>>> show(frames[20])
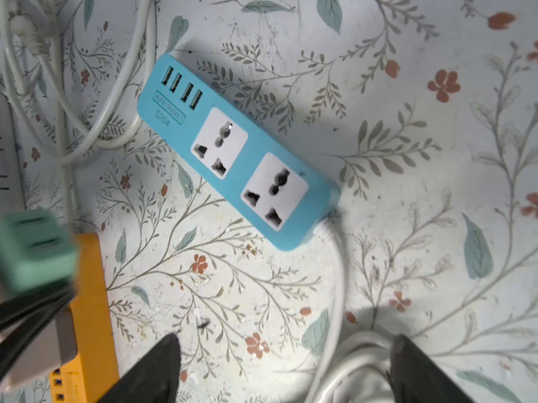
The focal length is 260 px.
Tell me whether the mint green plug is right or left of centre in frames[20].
left
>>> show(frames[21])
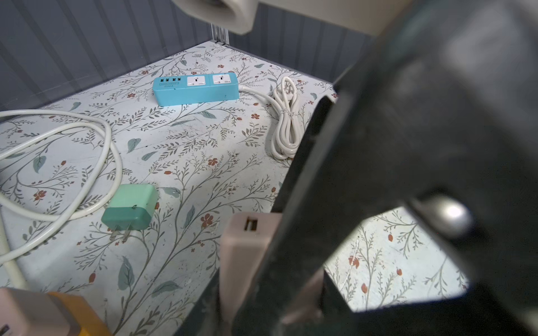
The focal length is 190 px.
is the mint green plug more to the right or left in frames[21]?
left
